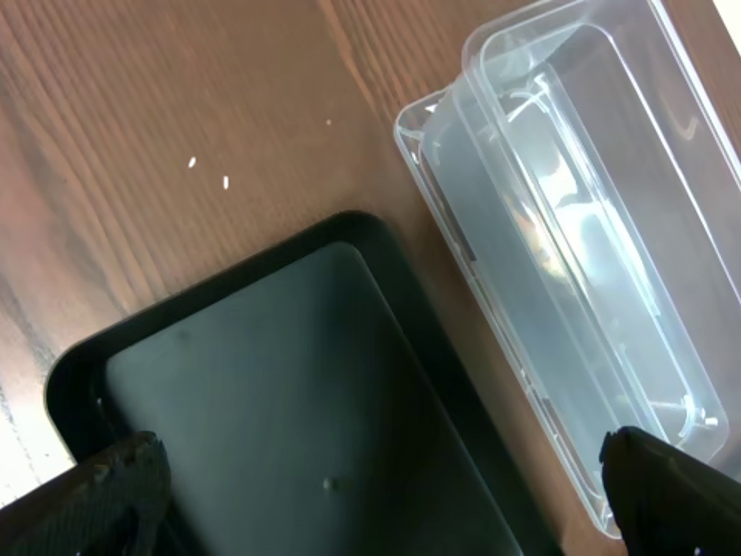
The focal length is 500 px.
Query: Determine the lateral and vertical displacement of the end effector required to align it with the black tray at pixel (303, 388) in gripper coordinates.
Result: The gripper should go 46 mm to the left and 115 mm down.
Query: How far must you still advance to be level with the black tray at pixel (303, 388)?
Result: About 165 mm along the axis.
